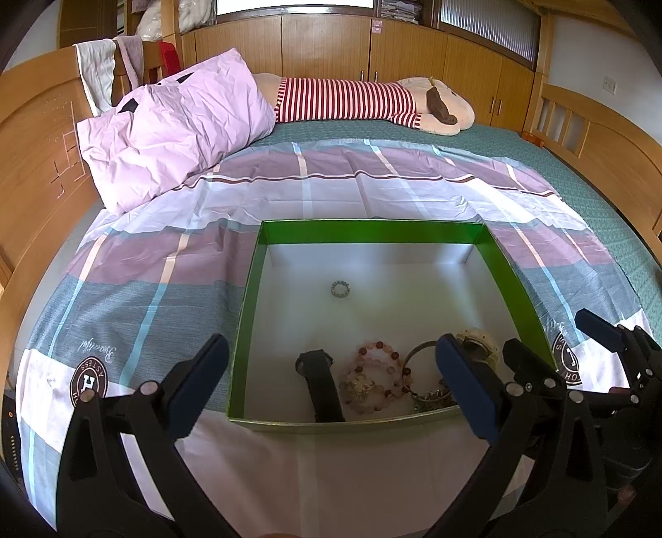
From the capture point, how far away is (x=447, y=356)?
0.097 m

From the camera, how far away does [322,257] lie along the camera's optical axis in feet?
1.007

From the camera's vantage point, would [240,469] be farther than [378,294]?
No

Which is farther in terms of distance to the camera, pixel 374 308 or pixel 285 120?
pixel 285 120

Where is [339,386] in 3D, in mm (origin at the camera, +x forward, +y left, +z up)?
(217, -7, -114)

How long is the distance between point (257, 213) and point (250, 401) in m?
0.293

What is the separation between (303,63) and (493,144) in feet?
2.828

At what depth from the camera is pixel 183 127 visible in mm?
429

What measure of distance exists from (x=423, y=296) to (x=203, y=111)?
61.5 cm

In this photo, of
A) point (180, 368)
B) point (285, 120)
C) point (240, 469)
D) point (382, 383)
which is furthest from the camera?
point (285, 120)

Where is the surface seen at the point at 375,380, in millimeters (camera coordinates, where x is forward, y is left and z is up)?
(222, -42, -112)

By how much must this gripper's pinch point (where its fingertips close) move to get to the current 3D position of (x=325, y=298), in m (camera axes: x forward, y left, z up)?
(0.158, 0.007, -0.005)

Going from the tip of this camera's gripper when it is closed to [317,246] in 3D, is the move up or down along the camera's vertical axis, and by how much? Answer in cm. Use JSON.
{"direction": "up", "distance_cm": 5.5}

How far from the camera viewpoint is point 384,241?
11.45 inches

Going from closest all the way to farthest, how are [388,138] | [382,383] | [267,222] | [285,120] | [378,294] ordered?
[382,383]
[267,222]
[378,294]
[388,138]
[285,120]

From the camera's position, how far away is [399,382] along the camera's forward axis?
0.719 ft

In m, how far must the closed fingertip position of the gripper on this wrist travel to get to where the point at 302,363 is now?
0.087

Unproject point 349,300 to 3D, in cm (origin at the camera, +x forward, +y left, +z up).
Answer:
(28.7, -2.1, -4.2)

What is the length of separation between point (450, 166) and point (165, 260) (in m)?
0.635

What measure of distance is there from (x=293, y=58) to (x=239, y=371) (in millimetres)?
1152

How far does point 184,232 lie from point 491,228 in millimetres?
531

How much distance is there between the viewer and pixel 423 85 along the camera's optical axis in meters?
0.776

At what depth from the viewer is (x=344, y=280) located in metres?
0.306

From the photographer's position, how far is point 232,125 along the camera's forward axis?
535mm

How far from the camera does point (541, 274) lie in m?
0.318

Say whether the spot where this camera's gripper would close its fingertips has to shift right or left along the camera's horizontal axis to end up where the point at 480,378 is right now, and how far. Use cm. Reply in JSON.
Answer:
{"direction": "right", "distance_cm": 5.4}

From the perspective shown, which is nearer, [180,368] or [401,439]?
[180,368]
